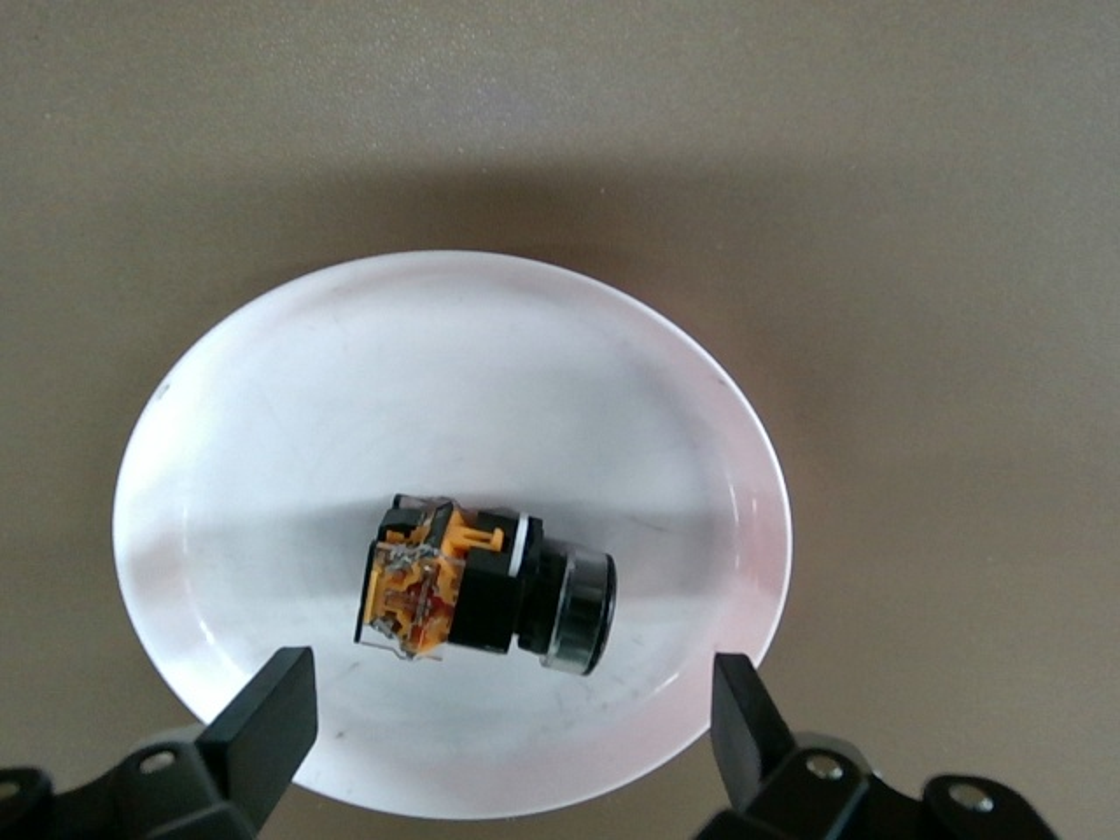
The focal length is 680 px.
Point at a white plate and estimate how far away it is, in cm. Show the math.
Pixel: (473, 377)
Edge pixels: (114, 535), (790, 535)
Size in the image = 790 − 114 = 676 px
Actual size ≈ 18.2 cm
Depth = focal length × actual size ÷ size in the image = 680 × 18.2 ÷ 676 = 18.3 cm
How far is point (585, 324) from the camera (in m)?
0.174
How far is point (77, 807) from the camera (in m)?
0.103
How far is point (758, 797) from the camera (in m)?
0.098
